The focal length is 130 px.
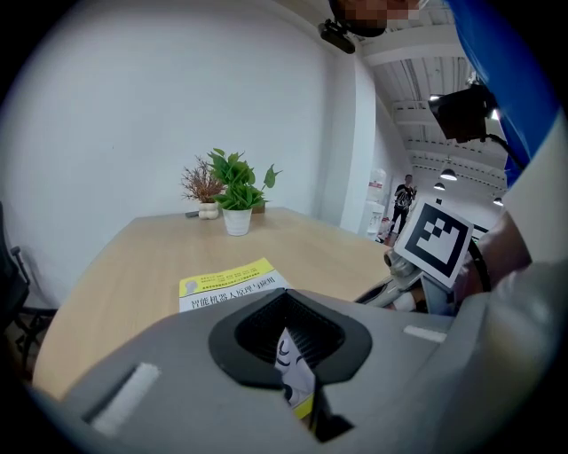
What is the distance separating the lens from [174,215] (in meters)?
0.616

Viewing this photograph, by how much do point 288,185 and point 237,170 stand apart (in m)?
0.706

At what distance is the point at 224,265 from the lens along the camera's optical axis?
297 millimetres

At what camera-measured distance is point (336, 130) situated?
1088 mm

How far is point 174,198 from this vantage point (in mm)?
619

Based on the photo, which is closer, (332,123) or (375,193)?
(332,123)

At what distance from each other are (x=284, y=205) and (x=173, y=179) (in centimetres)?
78.8

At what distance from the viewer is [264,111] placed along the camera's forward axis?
2.400 ft

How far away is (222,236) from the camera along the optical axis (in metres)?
0.446

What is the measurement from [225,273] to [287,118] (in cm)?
108.0

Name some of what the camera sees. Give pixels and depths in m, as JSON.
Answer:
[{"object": "book", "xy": [232, 283], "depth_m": 0.227}]

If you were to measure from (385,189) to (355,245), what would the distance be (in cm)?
293.2

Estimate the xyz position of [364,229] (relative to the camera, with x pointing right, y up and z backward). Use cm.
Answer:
(114.0, -6.1, -169.5)

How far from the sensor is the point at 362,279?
11.27 inches

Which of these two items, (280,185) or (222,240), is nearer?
(222,240)

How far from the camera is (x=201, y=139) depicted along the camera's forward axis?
1.966 ft

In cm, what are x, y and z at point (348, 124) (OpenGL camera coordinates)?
(60.9, 93.2, -99.2)

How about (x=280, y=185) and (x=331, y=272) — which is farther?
(x=280, y=185)
